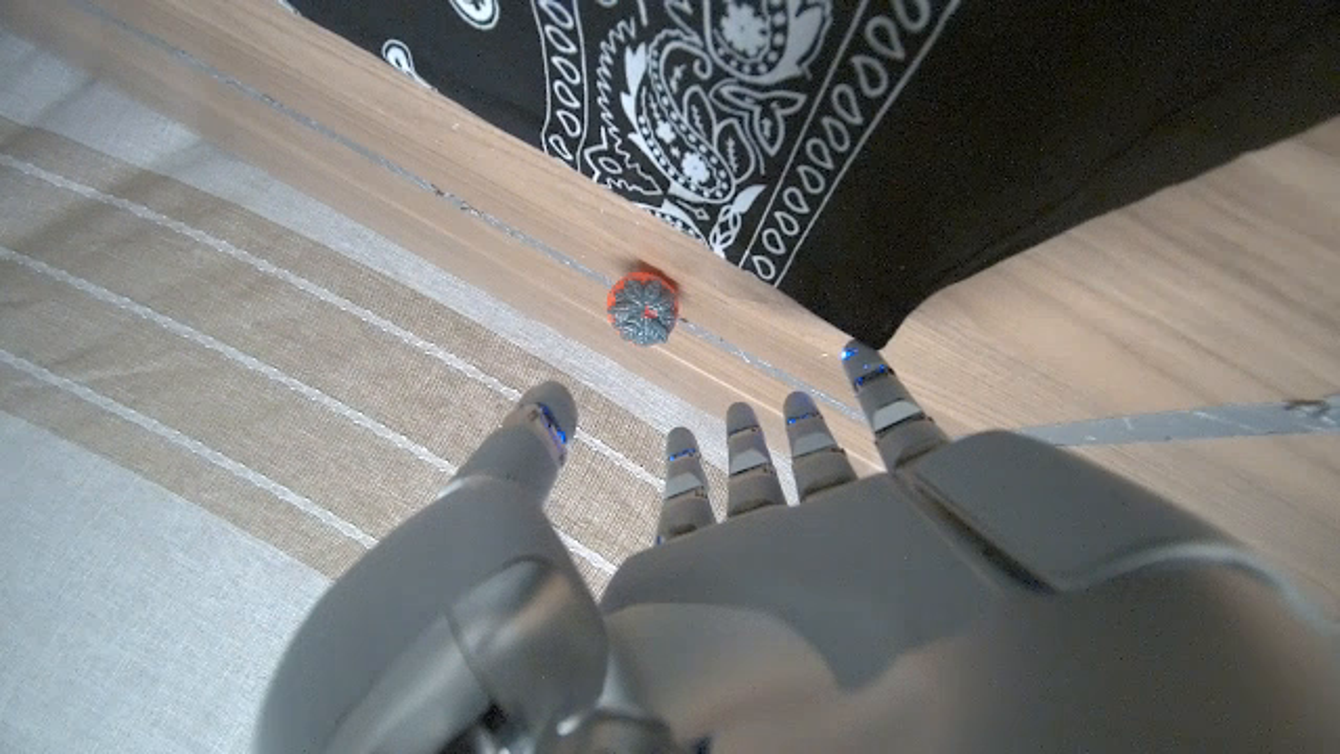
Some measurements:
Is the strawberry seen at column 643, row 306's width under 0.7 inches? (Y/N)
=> N
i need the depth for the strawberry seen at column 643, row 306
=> 266 millimetres
